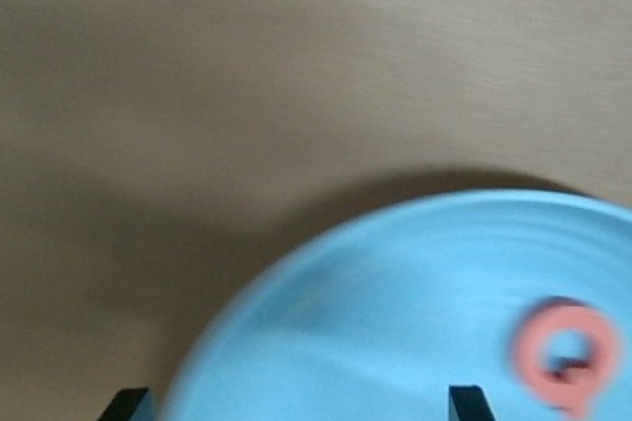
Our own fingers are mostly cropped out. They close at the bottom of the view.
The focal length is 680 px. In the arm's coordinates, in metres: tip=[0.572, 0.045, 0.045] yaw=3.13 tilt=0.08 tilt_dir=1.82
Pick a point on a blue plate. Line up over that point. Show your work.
Blue plate: pixel (338, 351)
Spot straight below the gripper: (305, 331)
Gap right in the image ≈ 0.010 m
Gap up in the image ≈ -0.008 m
Image right, in the arm's axes = (cos(yaw), sin(yaw)) = (cos(3.13), sin(3.13)) = (-1.000, 0.012)
Image up, in the arm's axes = (-sin(yaw), cos(yaw)) = (-0.012, -1.000)
Move = gap right * image right + gap up * image up = 0.010 * (-1.000, 0.012) + (-0.008) * (-0.012, -1.000) = (-0.010, 0.008) m
Goal = tip + move = (0.572, 0.045) + (-0.010, 0.008) = (0.562, 0.053) m
Distance to move = sqrt((-0.010)^2 + 0.008^2) = 0.013 m
Lined up before the move (within 0.02 m)? 0.013 < 0.02, so yes
